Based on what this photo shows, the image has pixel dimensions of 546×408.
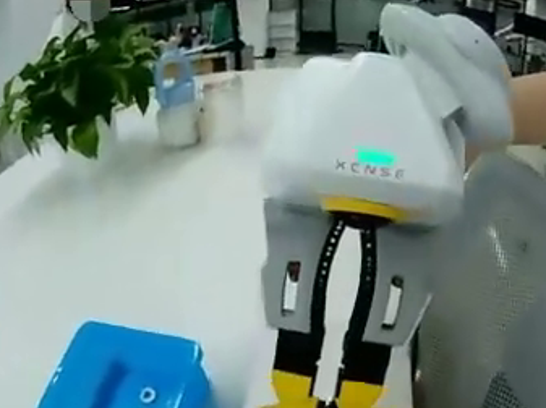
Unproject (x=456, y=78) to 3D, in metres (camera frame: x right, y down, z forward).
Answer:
(0.050, -0.037, 0.082)

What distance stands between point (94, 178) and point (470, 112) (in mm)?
714

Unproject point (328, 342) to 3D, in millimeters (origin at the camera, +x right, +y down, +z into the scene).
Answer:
(45, 120, 277)

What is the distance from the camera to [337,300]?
318mm

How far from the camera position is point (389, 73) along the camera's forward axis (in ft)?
0.30

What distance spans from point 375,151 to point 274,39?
6121 millimetres

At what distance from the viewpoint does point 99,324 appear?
25.1cm

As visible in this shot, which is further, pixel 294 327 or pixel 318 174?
pixel 294 327

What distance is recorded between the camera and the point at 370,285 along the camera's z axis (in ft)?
0.49

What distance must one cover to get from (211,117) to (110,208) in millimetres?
267

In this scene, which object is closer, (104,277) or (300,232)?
(300,232)

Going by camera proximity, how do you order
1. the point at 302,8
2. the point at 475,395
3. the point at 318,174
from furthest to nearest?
the point at 302,8 → the point at 475,395 → the point at 318,174

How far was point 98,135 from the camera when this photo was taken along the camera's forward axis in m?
0.56

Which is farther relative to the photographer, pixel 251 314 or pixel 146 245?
pixel 146 245

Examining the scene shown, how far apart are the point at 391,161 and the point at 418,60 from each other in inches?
1.32

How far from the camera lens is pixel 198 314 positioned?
1.051 ft

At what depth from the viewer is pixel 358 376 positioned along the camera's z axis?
0.471 ft

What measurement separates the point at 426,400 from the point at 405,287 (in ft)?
0.56

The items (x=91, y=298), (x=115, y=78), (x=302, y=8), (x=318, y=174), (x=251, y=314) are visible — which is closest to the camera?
(x=318, y=174)

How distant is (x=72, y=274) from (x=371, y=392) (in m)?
0.41

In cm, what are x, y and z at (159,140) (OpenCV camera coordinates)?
(-27.9, -15.7, 79.4)

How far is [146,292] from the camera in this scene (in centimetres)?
35.4

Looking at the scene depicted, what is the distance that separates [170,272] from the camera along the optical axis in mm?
379
